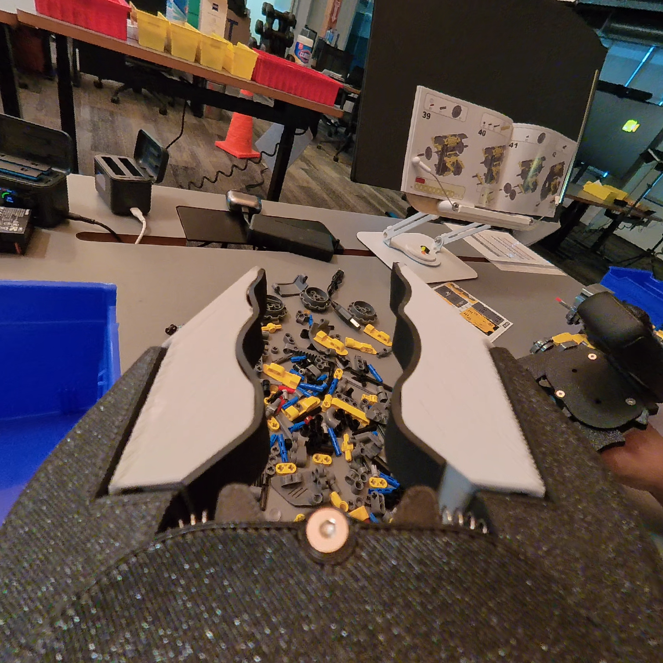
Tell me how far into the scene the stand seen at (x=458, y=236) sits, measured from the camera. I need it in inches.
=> 26.6
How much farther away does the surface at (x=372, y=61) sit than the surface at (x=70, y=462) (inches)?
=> 12.2
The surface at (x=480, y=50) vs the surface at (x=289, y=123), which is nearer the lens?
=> surface at (x=480, y=50)
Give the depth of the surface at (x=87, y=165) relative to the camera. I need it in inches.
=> 78.8
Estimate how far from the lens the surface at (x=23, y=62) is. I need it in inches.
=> 109.5
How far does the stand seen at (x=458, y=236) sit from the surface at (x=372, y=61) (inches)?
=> 14.9
